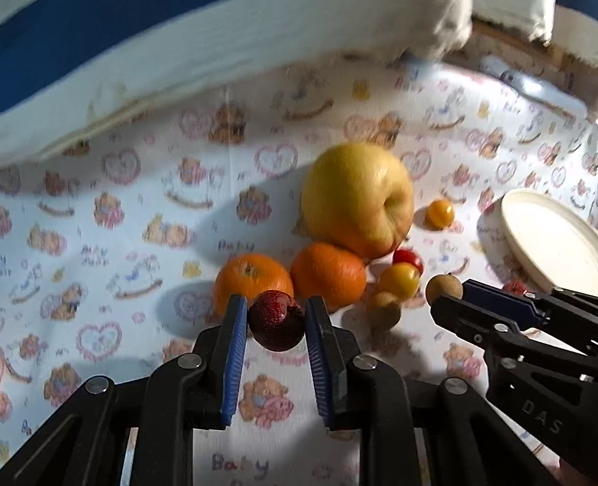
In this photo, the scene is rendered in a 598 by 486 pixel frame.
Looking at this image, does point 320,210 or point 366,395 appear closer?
point 366,395

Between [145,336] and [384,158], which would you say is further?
[384,158]

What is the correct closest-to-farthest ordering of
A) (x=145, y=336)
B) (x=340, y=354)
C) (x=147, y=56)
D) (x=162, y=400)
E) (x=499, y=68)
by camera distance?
(x=162, y=400)
(x=340, y=354)
(x=147, y=56)
(x=145, y=336)
(x=499, y=68)

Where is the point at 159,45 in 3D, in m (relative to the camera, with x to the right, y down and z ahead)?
(-0.070, -0.102, 0.122)

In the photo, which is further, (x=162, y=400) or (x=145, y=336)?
(x=145, y=336)

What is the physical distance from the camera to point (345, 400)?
2.85 inches

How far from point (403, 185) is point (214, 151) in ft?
0.49

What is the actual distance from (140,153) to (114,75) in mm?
97

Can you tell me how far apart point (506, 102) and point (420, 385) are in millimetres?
291

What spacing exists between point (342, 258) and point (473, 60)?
31.2cm

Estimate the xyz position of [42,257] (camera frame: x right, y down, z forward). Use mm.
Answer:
(-244, 19, 218)

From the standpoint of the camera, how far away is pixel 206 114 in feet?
0.68

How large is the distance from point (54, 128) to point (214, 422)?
0.17m

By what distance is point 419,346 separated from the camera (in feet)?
0.62

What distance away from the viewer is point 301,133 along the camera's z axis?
233 mm

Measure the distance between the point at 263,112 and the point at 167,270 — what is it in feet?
0.47

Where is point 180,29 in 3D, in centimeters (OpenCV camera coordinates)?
(-5.9, -10.9, 11.9)

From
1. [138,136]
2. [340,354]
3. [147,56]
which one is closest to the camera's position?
[340,354]

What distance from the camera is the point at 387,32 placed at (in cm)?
10.0

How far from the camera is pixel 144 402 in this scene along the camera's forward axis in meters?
0.06

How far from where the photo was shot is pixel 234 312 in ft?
0.35

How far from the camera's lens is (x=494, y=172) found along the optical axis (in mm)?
286

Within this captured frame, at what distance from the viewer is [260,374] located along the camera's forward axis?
17.0 cm
